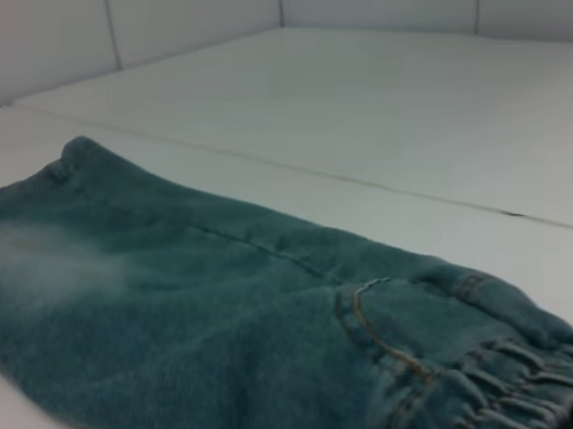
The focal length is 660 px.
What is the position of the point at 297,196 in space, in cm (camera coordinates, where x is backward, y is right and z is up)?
(-52.3, 0.9, 1.5)

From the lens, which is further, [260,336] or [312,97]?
[312,97]

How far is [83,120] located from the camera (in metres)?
0.78

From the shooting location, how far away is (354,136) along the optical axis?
2.151ft

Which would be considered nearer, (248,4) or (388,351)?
(388,351)

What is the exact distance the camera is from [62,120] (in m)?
0.79

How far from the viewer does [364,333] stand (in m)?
0.25

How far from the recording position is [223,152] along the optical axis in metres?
0.64

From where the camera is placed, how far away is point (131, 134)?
717mm

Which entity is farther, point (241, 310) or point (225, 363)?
point (241, 310)

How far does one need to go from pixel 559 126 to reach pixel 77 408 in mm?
521

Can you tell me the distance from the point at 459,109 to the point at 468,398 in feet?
1.77

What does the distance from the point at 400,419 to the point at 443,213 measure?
0.27 meters

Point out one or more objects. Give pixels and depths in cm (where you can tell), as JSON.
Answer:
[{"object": "shorts", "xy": [188, 311], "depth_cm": 33.8}, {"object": "waist", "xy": [491, 419]}]

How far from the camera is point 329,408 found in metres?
0.24

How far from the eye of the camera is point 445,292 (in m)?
0.28

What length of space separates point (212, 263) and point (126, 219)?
108mm

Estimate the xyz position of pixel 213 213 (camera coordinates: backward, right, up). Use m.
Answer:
(-0.465, -0.052, 0.001)
